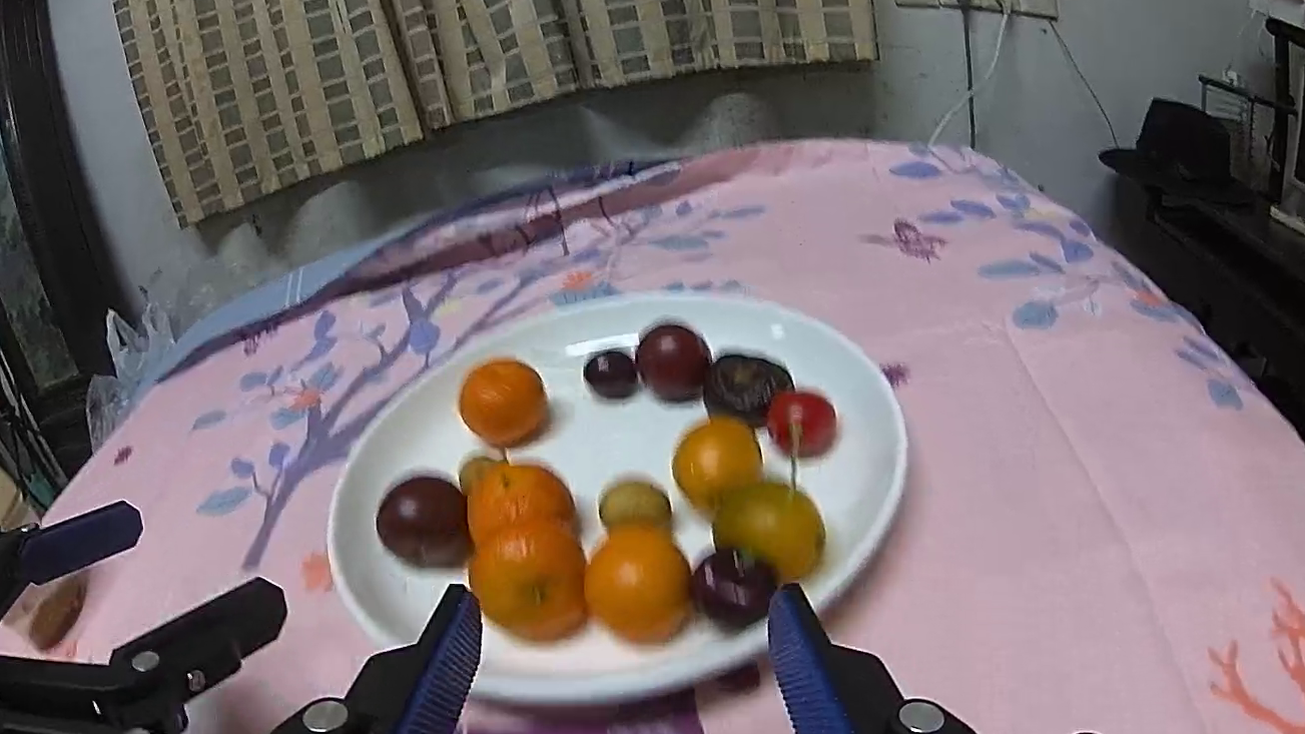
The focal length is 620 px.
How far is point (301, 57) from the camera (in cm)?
81.6
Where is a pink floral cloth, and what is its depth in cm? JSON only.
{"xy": [1121, 547], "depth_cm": 18.3}
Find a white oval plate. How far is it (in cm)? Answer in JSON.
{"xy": [592, 443], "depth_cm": 31.1}
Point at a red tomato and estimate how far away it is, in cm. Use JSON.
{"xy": [803, 425], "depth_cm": 25.6}
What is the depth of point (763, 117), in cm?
96.5
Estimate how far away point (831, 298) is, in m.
0.380
